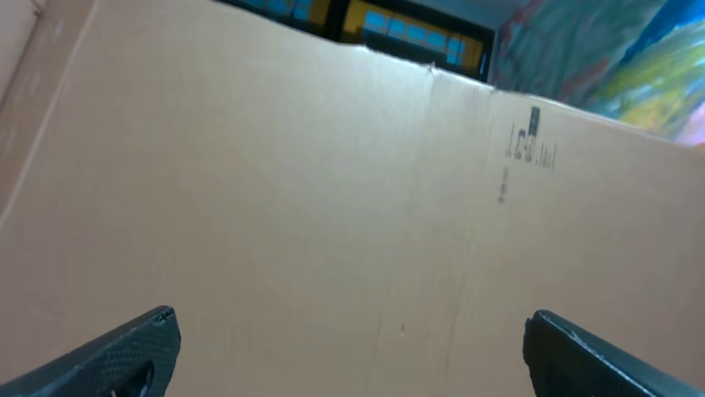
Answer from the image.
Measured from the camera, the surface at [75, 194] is 606 mm away.
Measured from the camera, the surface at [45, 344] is 570 mm away.
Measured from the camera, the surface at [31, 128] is 610 mm away.
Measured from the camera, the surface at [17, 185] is 594 mm away.
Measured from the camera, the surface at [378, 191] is 688 mm away.
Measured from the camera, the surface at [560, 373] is 82 mm away.
